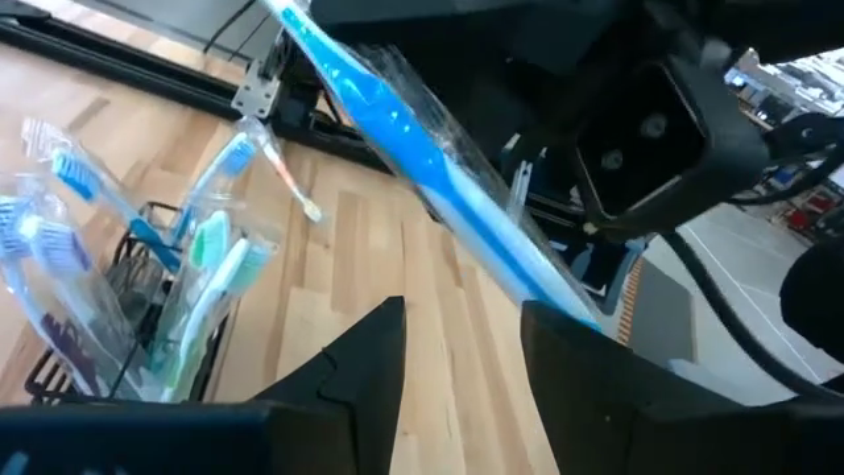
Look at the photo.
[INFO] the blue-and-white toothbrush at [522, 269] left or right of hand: right
